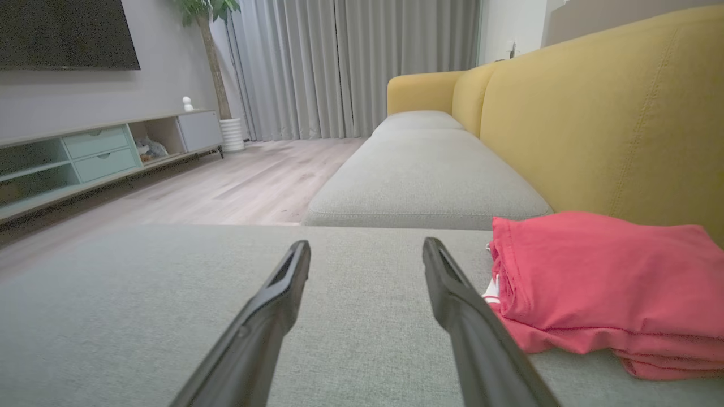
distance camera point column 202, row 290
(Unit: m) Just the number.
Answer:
0.304
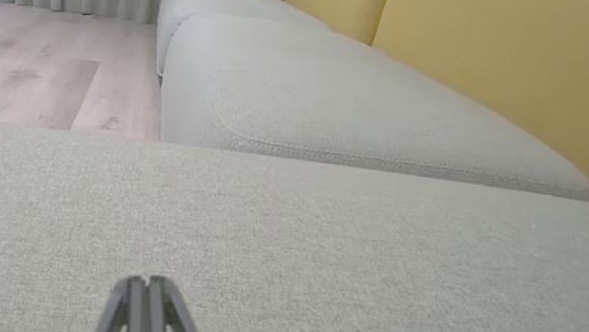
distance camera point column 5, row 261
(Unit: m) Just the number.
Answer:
0.228
